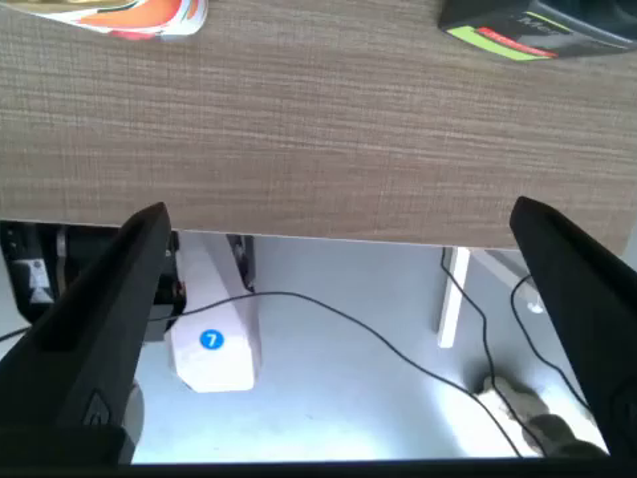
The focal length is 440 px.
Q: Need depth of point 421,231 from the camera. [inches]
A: 11.5 inches
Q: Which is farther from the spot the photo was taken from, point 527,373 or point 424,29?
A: Point 527,373
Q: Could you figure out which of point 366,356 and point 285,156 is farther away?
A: Point 366,356
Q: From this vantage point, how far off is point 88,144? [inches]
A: 9.5 inches
